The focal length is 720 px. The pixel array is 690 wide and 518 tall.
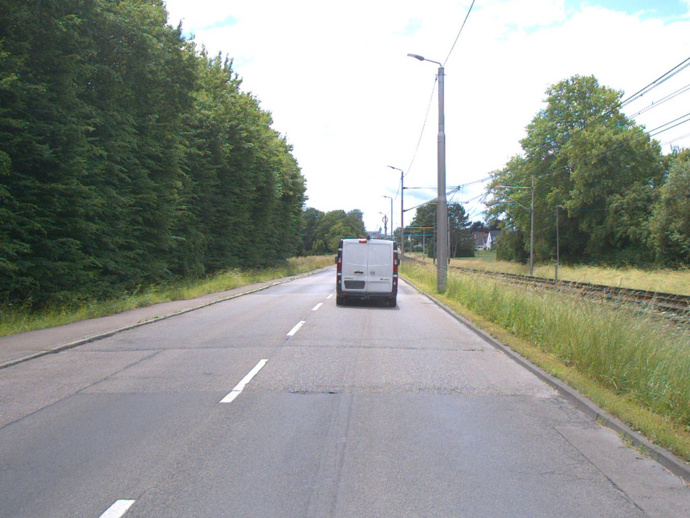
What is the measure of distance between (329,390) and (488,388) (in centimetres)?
187

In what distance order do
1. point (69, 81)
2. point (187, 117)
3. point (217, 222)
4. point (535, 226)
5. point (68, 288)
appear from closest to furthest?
point (69, 81) → point (68, 288) → point (187, 117) → point (217, 222) → point (535, 226)

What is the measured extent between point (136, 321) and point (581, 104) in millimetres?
64898

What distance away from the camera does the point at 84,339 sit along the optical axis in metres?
13.6

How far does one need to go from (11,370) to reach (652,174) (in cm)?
5819

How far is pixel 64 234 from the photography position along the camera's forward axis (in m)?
23.3

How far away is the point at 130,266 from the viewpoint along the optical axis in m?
27.7

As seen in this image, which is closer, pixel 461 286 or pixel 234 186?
pixel 461 286

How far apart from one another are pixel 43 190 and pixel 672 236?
3849cm

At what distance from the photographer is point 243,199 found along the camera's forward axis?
4810 cm

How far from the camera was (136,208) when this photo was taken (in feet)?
88.9

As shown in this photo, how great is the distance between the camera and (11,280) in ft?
65.5

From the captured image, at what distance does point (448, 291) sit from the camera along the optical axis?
25.5 meters

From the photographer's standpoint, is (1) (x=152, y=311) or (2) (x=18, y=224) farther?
(1) (x=152, y=311)

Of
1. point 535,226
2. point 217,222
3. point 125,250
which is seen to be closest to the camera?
point 125,250

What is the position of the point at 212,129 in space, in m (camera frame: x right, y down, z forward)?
(-7.20, -6.72, 39.35)

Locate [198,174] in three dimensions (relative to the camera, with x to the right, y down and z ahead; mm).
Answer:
(-7865, -4303, 38874)

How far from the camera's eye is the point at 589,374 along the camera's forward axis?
9006 millimetres

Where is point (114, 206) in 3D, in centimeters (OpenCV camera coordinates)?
(-799, -176, 2531)

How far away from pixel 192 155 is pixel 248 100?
31.8 feet

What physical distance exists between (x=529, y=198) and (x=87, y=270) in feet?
182

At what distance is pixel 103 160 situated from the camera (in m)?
24.5
